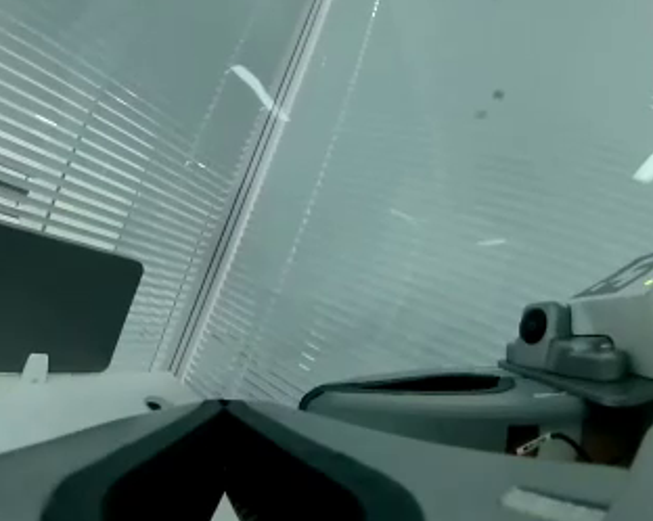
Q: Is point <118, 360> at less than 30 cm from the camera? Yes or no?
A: No.
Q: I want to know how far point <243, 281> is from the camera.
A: ~70.9 cm.
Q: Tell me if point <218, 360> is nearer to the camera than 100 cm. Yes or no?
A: Yes.
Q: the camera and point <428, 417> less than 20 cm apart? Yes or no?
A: Yes.
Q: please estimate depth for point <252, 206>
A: ~73.9 cm.
